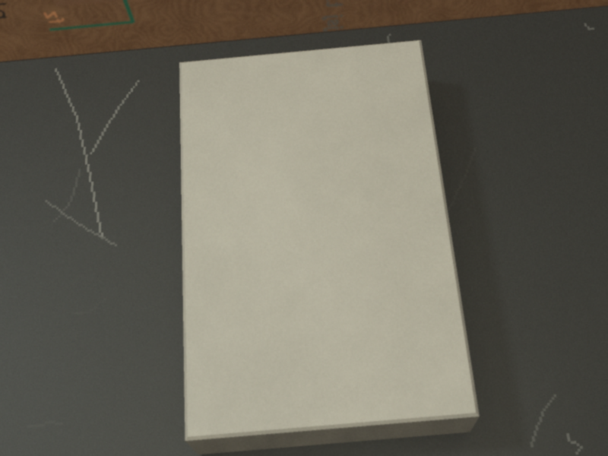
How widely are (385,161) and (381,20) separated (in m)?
0.460

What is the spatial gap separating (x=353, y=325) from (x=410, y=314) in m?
0.015

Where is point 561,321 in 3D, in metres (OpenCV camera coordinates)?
(0.073, 0.026, 0.247)

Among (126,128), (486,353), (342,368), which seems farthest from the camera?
(126,128)

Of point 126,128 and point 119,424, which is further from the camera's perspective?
point 126,128

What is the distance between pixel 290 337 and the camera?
227 mm

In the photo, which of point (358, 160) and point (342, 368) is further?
point (358, 160)

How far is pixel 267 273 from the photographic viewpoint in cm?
23.5

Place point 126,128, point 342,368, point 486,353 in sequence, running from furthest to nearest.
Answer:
point 126,128
point 486,353
point 342,368

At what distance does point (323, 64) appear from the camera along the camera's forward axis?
261mm

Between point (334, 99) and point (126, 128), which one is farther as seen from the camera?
point (126, 128)

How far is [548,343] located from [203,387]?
97mm

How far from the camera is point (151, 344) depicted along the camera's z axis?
0.251 meters

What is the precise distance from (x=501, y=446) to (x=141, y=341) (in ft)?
0.341

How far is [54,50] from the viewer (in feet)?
2.255

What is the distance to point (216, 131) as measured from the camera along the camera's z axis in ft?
0.833

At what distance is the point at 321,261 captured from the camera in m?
0.235

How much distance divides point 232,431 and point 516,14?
0.167 m

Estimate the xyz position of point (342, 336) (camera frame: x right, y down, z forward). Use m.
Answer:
(0.010, 0.028, 0.227)

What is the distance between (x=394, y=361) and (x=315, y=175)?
5.7 centimetres

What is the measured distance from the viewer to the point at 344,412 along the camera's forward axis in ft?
0.717

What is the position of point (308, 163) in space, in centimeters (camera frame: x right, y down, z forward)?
(0.1, -1.8, 24.8)

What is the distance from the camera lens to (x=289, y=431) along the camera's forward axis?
21.8 cm
